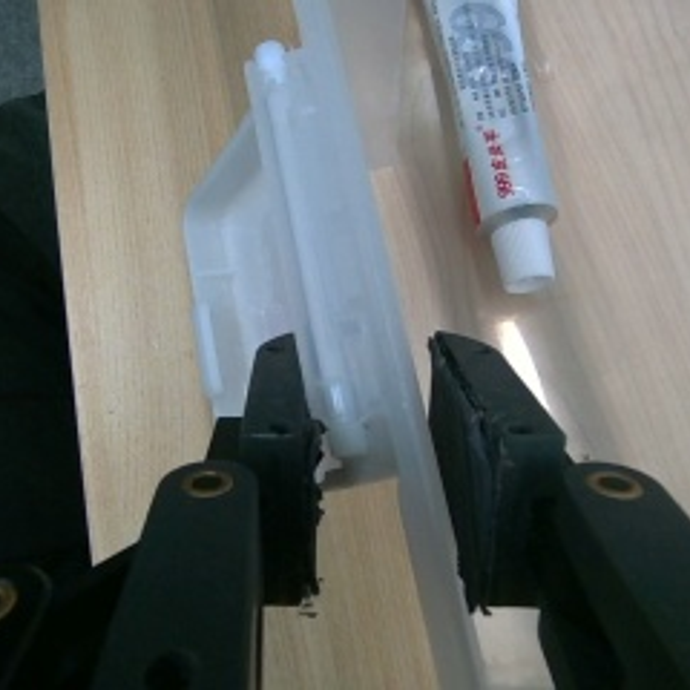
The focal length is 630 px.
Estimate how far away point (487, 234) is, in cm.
17.1
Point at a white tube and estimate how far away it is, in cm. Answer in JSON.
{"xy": [478, 30], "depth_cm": 18.1}
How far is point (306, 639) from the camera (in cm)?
16.5
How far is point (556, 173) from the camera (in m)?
0.189
